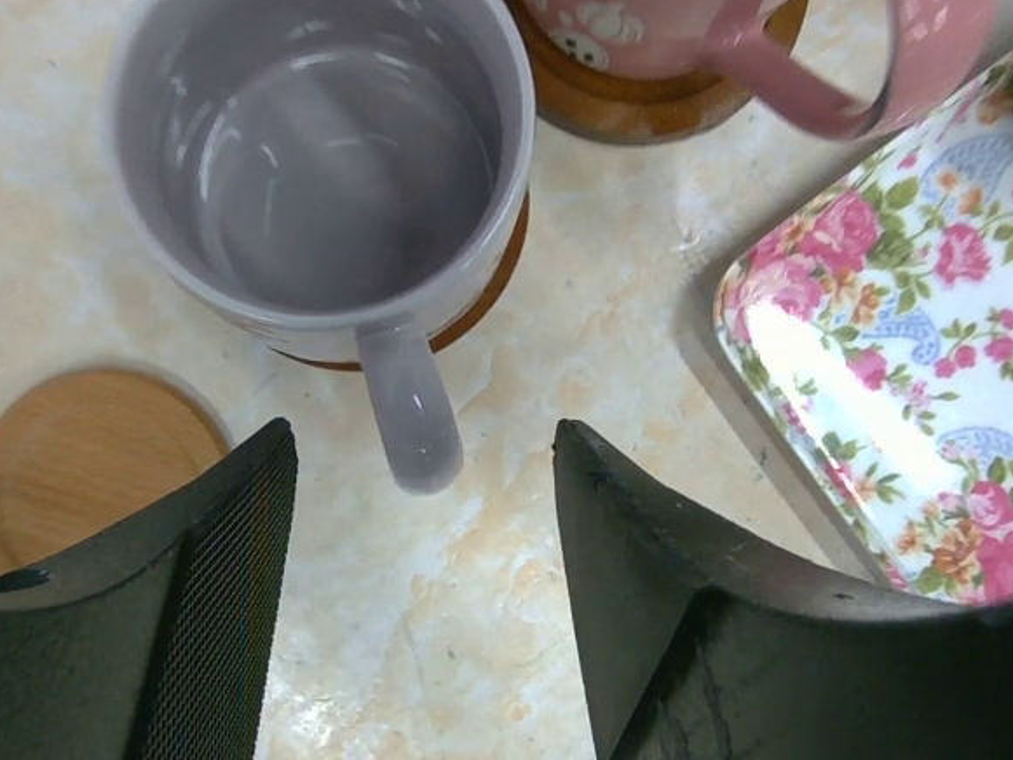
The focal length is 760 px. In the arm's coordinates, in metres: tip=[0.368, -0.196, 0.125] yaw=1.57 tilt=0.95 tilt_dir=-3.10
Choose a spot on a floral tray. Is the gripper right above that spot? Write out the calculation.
Floral tray: pixel (931, 314)
Spot straight below the gripper: (427, 436)
Gap right in the image ≈ 0.161 m
Gap up in the image ≈ 0.037 m
Image right, in the arm's axes = (cos(yaw), sin(yaw)) = (cos(1.57), sin(1.57)) = (0.001, 1.000)
Image up, in the arm's axes = (-sin(yaw), cos(yaw)) = (-1.000, 0.001)
Move = gap right · image right + gap up · image up = 0.161 · (0.001, 1.000) + 0.037 · (-1.000, 0.001) = (-0.037, 0.161) m
Target = tip + move = (0.368, -0.196) + (-0.037, 0.161) = (0.331, -0.035) m
Length of the move = √((-0.037)² + 0.161²) = 0.165 m
Lined up (within 0.02 m)? 0.165 ≥ 0.02, so no
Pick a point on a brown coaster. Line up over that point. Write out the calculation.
Brown coaster: pixel (105, 438)
Spot straight below the gripper: (427, 436)
Gap right in the image ≈ -0.109 m
Gap up in the image ≈ -0.005 m
Image right, in the arm's axes = (cos(yaw), sin(yaw)) = (cos(1.57), sin(1.57)) = (0.001, 1.000)
Image up, in the arm's axes = (-sin(yaw), cos(yaw)) = (-1.000, 0.001)
Move = gap right · image right + gap up · image up = -0.109 · (0.001, 1.000) + (-0.005) · (-1.000, 0.001) = (0.005, -0.109) m
Target = tip + move = (0.368, -0.196) + (0.005, -0.109) = (0.373, -0.305) m
Length of the move = √(0.005² + (-0.109)²) = 0.109 m
Already lined up (within 0.02 m)? 0.109 ≥ 0.02, so no
